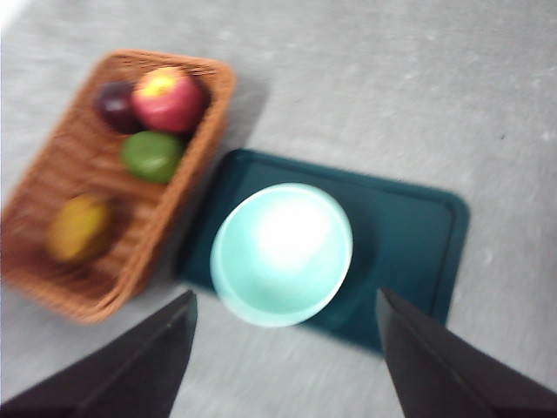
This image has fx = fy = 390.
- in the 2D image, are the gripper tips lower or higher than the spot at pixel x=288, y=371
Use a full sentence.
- In the 2D image, the gripper tips appear higher than the spot at pixel x=288, y=371.
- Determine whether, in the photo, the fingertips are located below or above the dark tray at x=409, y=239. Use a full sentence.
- The fingertips appear below the dark tray at x=409, y=239 in the photo.
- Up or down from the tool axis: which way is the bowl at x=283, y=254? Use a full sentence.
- In the end effector's frame, pointing straight at the bowl at x=283, y=254 requires the gripper to move down.
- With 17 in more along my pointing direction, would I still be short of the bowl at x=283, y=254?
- No.
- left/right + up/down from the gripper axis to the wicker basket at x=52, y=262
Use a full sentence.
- The in-plane displacement from the gripper axis to the wicker basket at x=52, y=262 amounts to 10.2 in left and 5.6 in down.
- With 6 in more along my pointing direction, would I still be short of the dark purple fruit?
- Yes.
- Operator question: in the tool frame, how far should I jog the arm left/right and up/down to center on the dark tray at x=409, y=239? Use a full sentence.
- The sideways and vertical offset from the gripper's axis to the dark tray at x=409, y=239 is 4.6 in right and 3.6 in down.
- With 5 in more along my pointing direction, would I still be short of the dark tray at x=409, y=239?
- Yes.
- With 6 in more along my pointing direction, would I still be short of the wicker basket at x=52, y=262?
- Yes.
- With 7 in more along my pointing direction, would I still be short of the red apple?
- Yes.
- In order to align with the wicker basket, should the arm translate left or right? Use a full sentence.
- The lateral correction needed for the wicker basket is to the left.
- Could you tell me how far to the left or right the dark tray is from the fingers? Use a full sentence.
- The arm's lateral step to align the jaws with the dark tray is 4.6 in right.
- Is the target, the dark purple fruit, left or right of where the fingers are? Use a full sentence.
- Relative to the end effector, the dark purple fruit falls on the left.
